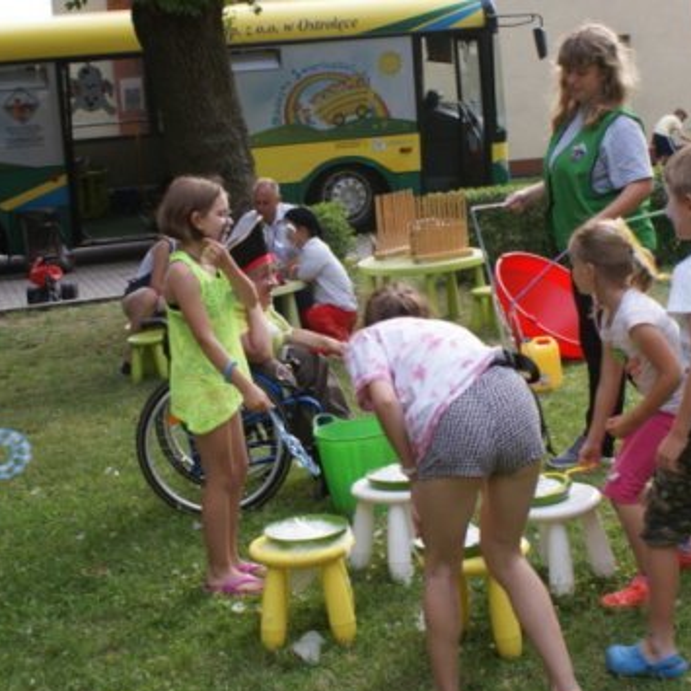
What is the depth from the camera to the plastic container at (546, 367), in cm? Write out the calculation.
Opposite edges: (534, 337), (554, 390)
Actual size across the line of sight ~ 33.2 cm
Size in pixels = sqrt((554 - 534)**2 + (390 - 337)**2) = 57 px
Focal length ~ 1380 px
Distance = focal length * actual size / size in pixels = 1380 * 33.2 / 57 = 803.8 cm
